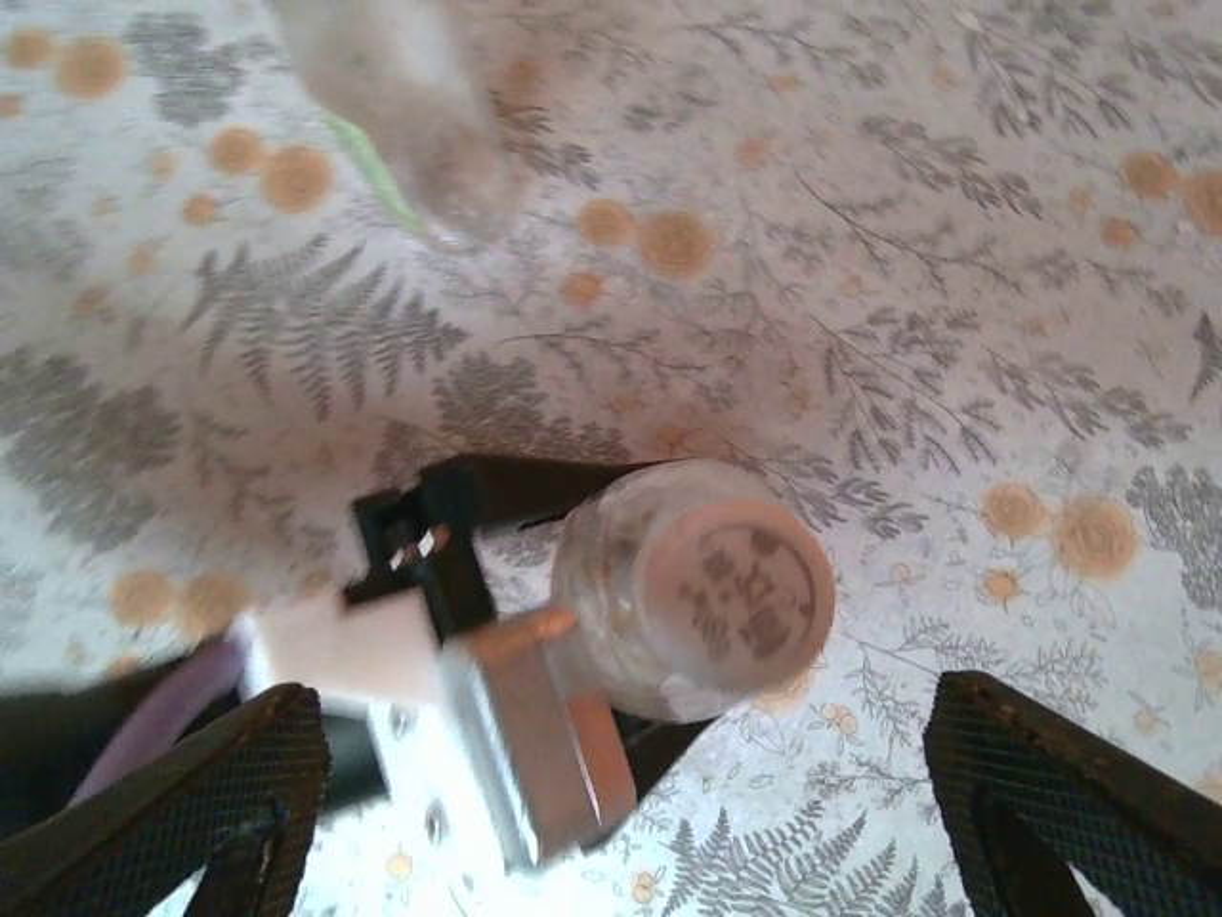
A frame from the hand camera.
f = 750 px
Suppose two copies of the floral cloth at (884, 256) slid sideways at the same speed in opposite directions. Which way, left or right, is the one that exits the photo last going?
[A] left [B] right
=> [A] left
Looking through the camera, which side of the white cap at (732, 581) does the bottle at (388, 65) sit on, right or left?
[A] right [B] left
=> [B] left
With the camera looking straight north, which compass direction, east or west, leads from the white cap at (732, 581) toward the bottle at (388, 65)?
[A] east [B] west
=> [B] west
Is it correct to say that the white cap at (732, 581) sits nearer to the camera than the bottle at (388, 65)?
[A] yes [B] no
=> [A] yes
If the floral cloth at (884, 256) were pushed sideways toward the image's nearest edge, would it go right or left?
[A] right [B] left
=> [A] right
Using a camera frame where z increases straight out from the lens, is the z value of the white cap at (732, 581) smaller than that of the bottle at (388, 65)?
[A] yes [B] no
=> [A] yes
